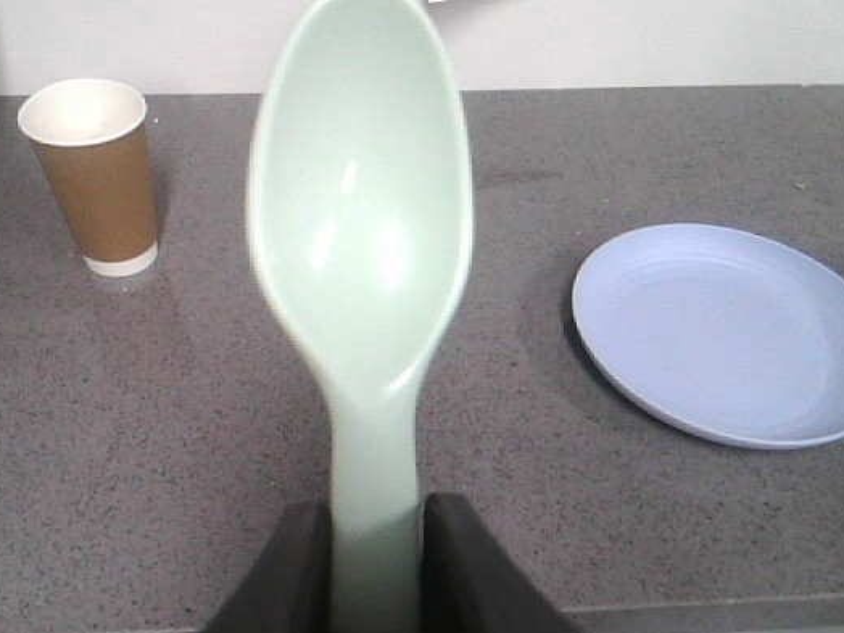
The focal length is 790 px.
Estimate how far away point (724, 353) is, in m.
0.589
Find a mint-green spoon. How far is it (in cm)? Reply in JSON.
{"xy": [363, 224], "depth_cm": 14.7}
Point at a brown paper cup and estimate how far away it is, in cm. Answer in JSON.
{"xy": [95, 174], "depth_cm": 55.9}
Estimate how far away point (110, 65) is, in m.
0.821
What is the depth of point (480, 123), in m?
0.816
